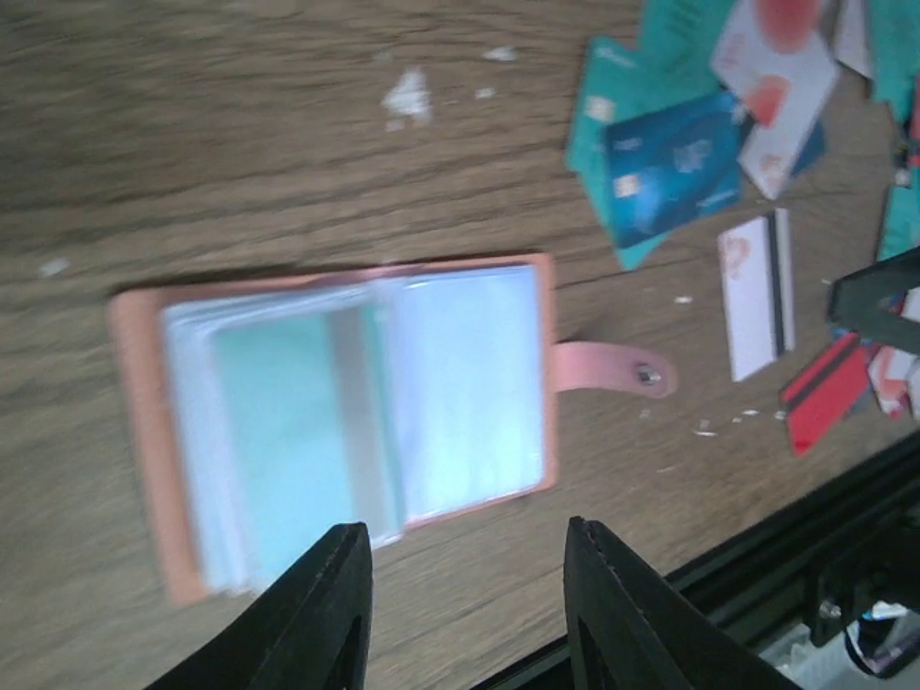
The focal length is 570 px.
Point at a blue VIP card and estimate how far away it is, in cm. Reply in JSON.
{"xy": [669, 158], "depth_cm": 25.8}
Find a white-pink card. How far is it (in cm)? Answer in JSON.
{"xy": [771, 58], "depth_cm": 27.9}
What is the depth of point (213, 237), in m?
0.175
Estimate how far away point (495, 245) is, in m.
0.224
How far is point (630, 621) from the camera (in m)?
0.062
